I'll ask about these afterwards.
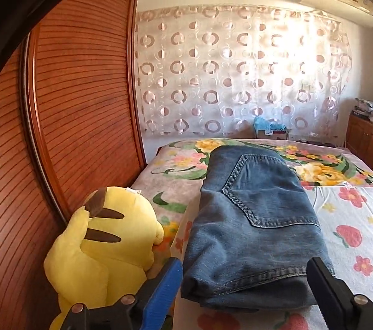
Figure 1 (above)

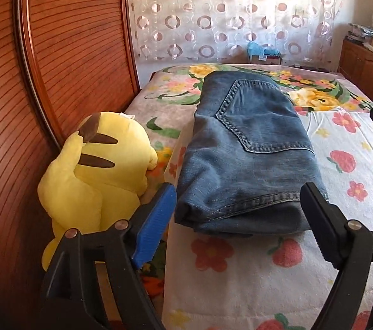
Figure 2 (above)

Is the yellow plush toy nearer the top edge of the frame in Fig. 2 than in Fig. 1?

yes

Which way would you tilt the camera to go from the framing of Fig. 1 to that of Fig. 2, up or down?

down

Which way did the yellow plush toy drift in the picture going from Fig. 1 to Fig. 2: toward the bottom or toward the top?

toward the top

